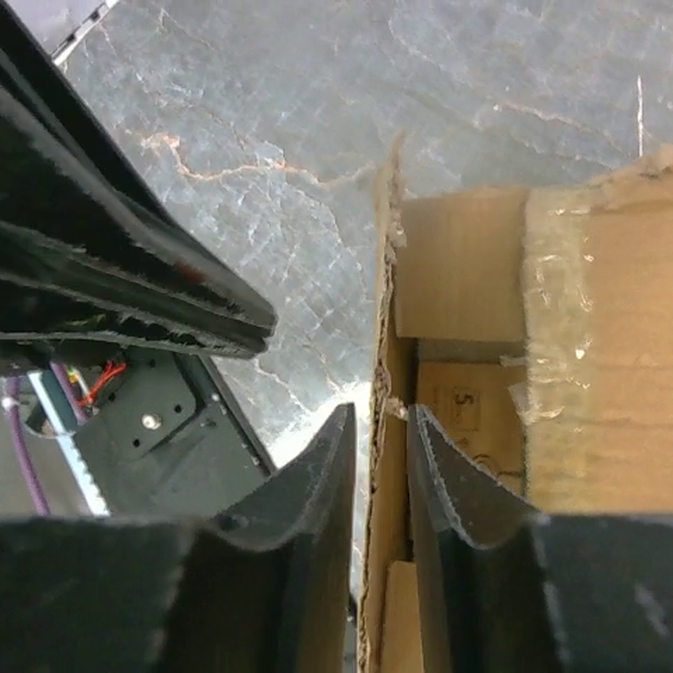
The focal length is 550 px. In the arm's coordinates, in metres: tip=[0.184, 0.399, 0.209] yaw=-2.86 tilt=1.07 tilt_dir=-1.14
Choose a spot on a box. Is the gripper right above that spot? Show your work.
Box: pixel (567, 283)
Going straight down, the gripper lands at: (468, 426)
Gap right in the image ≈ 0.053 m
Gap up in the image ≈ 0.046 m
Image right, in the arm's axes = (cos(yaw), sin(yaw)) = (cos(-2.86), sin(-2.86)) = (-0.961, -0.278)
Image up, in the arm's axes = (-sin(yaw), cos(yaw)) = (0.278, -0.961)
Move = gap right × image right + gap up × image up = 0.053 × (-0.961, -0.278) + 0.046 × (0.278, -0.961) = (-0.038, -0.059) m
Goal = tip + move = (0.184, 0.399) + (-0.038, -0.059) = (0.146, 0.340) m
Length of the move = √((-0.038)² + (-0.059)²) = 0.070 m
Lined up (within 0.02 m)? 0.070 ≥ 0.02, so no
